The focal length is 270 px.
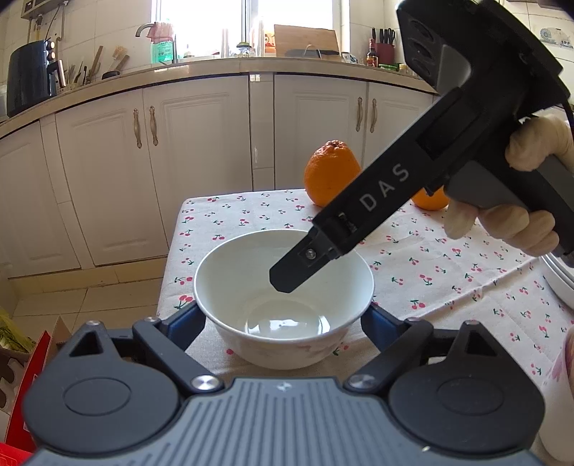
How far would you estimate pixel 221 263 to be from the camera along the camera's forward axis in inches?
6.72

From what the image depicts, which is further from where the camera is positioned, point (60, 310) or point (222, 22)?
point (222, 22)

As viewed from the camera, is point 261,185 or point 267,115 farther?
point 261,185

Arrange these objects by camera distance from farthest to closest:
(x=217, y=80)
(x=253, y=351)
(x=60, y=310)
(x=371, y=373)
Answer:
1. (x=60, y=310)
2. (x=217, y=80)
3. (x=253, y=351)
4. (x=371, y=373)

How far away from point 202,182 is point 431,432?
0.995m

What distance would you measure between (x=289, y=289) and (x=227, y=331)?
0.039 metres

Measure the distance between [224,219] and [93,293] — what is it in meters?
1.050

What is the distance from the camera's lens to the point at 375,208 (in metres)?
0.091

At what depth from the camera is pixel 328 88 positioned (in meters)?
0.871

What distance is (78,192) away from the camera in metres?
0.797

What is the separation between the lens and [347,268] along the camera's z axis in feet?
0.546

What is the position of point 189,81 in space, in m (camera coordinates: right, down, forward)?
(-0.318, -0.535, 0.738)

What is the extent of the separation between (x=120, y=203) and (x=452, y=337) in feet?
3.512

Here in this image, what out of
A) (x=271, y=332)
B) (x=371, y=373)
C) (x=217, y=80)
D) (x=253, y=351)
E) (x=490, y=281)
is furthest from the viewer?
(x=217, y=80)

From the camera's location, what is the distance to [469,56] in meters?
0.070

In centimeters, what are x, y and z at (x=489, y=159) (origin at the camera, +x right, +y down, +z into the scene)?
(9.3, -3.7, 9.0)

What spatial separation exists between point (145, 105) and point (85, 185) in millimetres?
383

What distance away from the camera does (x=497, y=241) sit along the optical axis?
11.85 inches

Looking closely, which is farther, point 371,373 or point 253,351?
point 253,351

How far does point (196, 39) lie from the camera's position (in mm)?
1060

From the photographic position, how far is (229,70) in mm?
728

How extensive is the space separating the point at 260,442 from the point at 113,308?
3.756ft

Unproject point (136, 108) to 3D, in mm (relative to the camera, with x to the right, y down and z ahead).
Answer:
(-504, -453, 730)
